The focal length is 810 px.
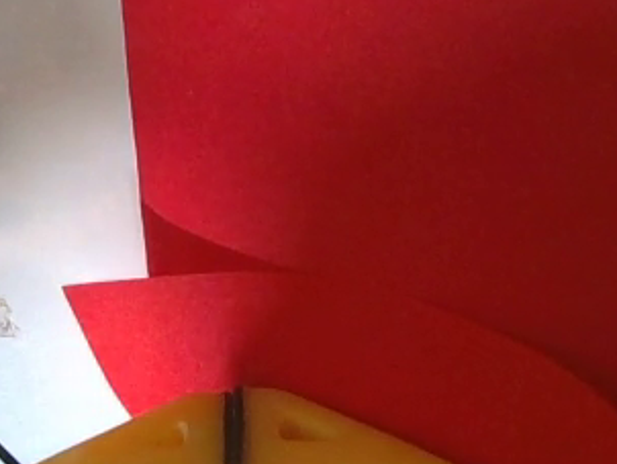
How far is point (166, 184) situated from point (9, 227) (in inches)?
1.71

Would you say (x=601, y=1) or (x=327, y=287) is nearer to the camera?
(x=601, y=1)

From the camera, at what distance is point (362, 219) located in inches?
3.09

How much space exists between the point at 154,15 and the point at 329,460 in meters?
0.05

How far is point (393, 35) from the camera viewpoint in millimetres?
70

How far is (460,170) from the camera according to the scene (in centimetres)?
7.0

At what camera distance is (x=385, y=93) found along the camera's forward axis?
7.3 centimetres

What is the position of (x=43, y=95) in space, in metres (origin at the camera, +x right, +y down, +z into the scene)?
(-0.037, -0.019, 0.109)

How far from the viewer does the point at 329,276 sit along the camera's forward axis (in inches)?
3.27

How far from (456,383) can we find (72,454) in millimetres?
36

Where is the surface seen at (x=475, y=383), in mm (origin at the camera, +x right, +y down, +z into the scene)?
(15, 13, 76)

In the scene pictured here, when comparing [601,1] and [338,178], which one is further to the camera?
[338,178]

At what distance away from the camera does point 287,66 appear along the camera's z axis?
79 millimetres

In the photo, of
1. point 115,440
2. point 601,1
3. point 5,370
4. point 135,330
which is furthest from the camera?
point 5,370

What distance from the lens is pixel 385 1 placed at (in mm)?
70

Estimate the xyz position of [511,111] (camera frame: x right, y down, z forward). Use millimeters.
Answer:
(16, -10, 66)

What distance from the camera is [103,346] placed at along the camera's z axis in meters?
0.11

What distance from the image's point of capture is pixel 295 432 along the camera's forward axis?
83 mm

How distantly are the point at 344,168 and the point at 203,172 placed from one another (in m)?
0.02

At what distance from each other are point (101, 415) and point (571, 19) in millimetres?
92

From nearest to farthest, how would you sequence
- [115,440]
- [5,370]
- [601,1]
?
[601,1], [115,440], [5,370]

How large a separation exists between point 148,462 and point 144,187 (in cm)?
3.7

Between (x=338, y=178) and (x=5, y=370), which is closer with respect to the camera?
(x=338, y=178)
